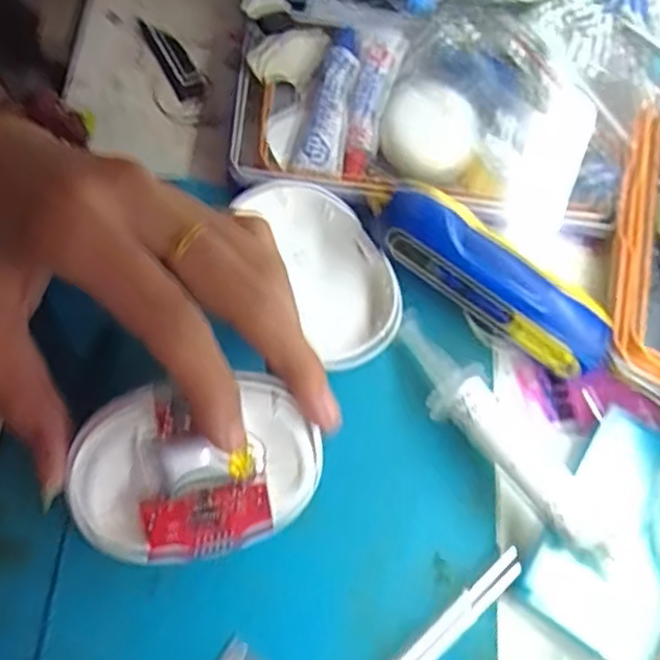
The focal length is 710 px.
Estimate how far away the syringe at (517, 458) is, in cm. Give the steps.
Edge pixels: (399, 338), (611, 541)
True span ≈ 11.8 cm
Span in pixels = √((611 - 399)² + (541 - 338)²) = 294 px
Depth = focal length × true span / span in pixels = 710 × 11.8 / 294 = 28.5 cm
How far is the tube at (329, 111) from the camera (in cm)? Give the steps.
Edge pixels: (339, 29), (314, 173)
True span ≈ 7.1 cm
Span in pixels = √((339 - 314)² + (173 - 29)²) = 146 px
Depth = focal length × true span / span in pixels = 710 × 7.1 / 146 = 34.5 cm
